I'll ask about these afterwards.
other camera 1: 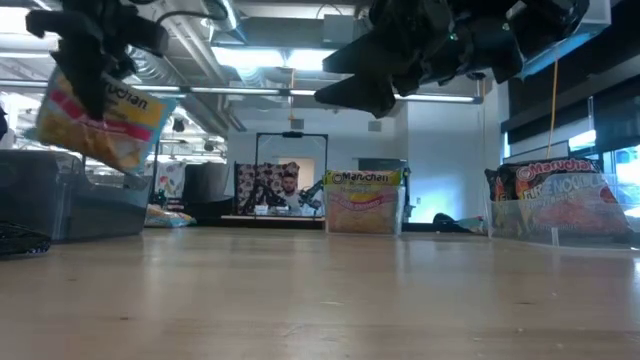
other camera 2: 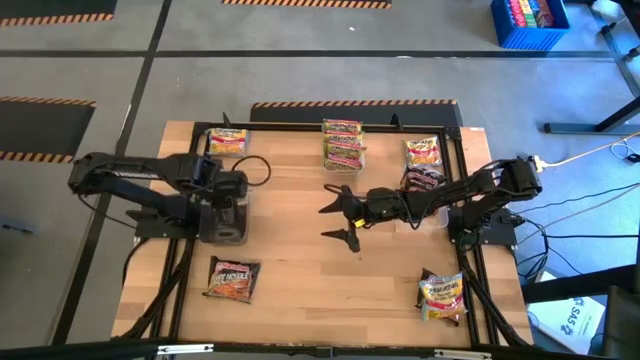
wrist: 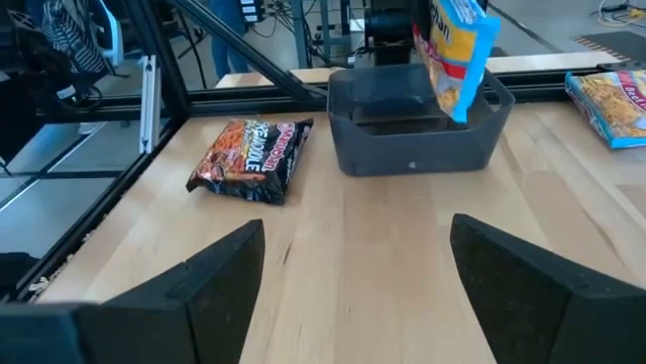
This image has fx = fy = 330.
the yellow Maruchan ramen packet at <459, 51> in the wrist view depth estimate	27.0 centimeters.
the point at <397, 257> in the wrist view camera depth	29.6 centimeters.
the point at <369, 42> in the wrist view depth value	44.9 centimeters.
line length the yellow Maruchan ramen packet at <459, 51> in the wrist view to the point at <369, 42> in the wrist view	20.3 centimeters.
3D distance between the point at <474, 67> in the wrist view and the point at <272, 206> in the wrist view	23.8 centimeters.
